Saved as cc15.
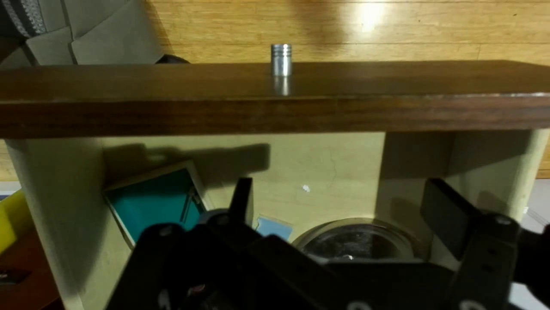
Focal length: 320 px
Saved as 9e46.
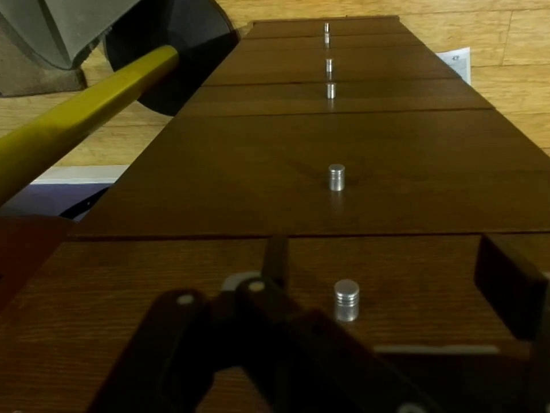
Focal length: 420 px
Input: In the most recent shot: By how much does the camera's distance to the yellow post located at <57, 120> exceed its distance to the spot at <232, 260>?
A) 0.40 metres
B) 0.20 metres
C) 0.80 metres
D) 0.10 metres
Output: A
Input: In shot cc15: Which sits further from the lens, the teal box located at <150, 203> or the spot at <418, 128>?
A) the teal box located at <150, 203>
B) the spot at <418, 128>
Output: A
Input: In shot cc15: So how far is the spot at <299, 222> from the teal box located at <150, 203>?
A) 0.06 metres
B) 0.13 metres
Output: B
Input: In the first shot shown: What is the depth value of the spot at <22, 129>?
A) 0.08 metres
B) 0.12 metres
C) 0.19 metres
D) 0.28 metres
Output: B
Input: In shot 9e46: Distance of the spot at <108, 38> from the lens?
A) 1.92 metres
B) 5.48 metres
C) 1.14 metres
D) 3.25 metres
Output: C
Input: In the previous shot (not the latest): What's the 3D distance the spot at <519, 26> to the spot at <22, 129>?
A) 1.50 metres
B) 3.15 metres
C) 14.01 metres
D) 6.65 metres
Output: A
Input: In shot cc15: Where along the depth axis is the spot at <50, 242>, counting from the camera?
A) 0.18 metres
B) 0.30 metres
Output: A
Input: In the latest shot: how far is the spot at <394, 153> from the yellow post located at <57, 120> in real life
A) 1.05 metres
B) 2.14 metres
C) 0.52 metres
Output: C
